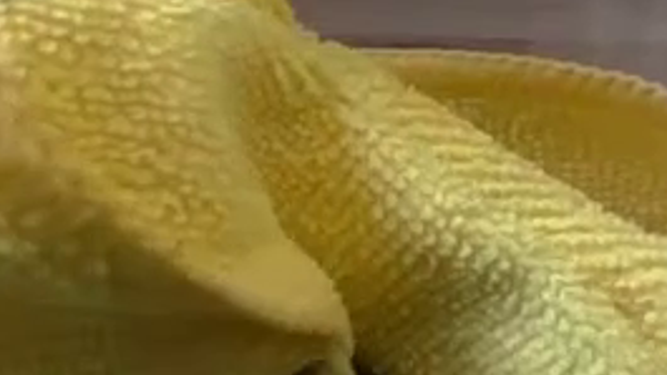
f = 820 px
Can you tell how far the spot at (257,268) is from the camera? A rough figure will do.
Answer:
8 centimeters
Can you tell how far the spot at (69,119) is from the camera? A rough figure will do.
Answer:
7 centimeters
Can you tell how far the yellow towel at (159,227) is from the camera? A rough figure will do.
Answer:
7 centimeters
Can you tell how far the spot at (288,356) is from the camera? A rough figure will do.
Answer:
8 centimeters
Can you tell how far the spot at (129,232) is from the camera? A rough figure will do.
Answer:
7 centimeters
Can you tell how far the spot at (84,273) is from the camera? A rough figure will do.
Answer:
7 centimeters
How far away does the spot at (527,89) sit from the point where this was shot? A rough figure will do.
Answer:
11 centimeters
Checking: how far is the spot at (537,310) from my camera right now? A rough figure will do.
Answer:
9 centimeters
